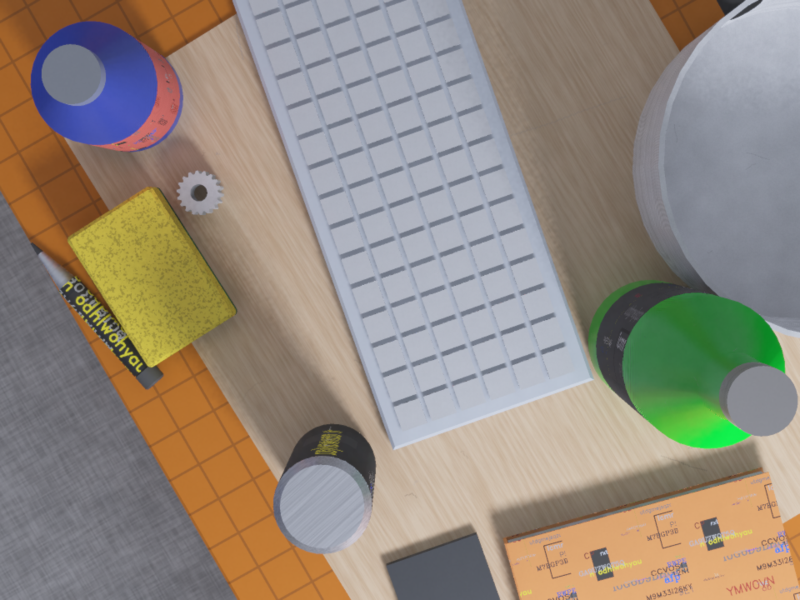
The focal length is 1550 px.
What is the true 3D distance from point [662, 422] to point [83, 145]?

404 millimeters

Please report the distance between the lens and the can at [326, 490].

828 millimeters

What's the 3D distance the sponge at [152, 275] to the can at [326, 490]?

185 millimeters

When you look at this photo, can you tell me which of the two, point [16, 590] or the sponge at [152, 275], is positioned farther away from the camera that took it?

Point [16, 590]

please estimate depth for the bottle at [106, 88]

803 millimeters

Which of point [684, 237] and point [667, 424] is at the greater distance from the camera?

Point [684, 237]

